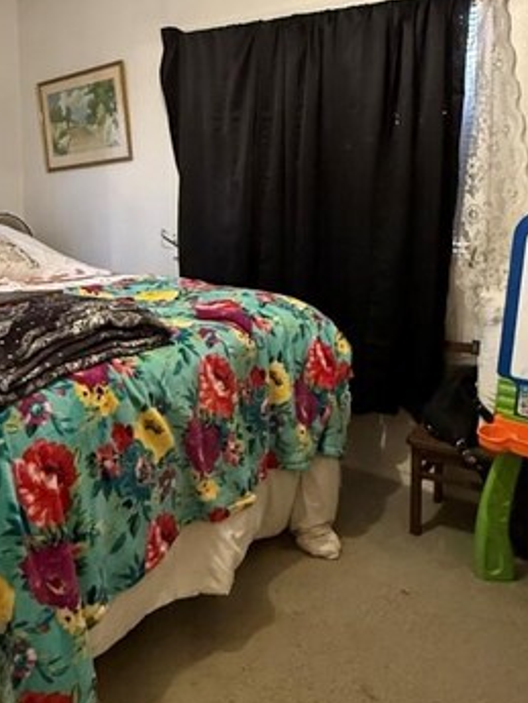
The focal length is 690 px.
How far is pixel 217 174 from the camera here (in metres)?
3.09

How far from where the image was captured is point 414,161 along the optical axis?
263 cm

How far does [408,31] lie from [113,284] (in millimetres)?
1486

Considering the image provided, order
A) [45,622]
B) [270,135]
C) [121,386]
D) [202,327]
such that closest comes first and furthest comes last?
[45,622] < [121,386] < [202,327] < [270,135]

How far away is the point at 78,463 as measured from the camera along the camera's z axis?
58.6 inches

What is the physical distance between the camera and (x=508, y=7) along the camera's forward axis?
244cm

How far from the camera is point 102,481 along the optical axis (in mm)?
1565

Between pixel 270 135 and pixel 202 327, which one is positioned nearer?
pixel 202 327

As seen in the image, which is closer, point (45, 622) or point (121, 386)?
point (45, 622)

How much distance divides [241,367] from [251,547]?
78cm

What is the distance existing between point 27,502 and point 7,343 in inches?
17.2

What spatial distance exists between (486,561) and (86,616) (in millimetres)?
1361

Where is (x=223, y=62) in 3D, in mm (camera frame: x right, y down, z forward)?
(-196, -1317, 2974)

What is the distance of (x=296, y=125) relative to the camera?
2.86 meters

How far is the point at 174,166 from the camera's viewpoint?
3.35 meters

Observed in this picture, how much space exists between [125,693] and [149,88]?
8.67 ft

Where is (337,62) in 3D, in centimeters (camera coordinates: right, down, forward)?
(28, -119, 274)

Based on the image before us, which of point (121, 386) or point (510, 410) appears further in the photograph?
point (510, 410)

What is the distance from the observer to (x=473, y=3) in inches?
96.9

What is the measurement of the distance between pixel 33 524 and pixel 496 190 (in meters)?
2.00

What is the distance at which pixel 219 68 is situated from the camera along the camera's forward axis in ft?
9.81

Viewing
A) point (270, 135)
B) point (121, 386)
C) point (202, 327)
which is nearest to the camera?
point (121, 386)

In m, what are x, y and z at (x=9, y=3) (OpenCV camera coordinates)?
(-1.46, -2.00, 3.58)
